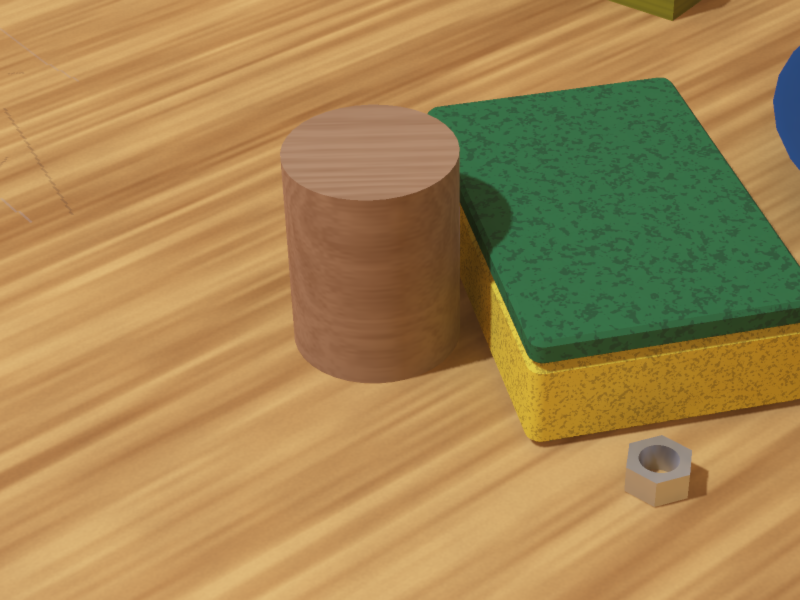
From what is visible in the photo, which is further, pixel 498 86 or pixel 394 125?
pixel 498 86

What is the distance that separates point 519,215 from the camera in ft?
1.237

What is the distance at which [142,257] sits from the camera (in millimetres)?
417

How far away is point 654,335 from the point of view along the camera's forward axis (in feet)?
1.133

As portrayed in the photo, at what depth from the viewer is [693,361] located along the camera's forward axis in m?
0.352

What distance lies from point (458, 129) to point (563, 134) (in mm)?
25

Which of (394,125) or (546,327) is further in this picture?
(394,125)

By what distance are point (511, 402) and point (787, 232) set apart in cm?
9.5

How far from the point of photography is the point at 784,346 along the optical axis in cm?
35.5

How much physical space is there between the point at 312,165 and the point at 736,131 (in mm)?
149

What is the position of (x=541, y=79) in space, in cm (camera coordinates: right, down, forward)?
(4.0, -6.3, 48.2)

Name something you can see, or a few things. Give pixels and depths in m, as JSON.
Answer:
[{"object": "nut", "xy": [658, 459], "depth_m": 0.350}, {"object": "cylinder", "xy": [373, 241], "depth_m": 0.353}]

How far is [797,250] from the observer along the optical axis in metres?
0.412

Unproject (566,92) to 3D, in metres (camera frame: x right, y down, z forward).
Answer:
(0.041, -0.052, 0.419)

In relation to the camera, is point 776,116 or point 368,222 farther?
point 776,116

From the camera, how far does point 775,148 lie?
1.474ft

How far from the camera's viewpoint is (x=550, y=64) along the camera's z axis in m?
0.488

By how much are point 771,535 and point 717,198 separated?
0.083 m
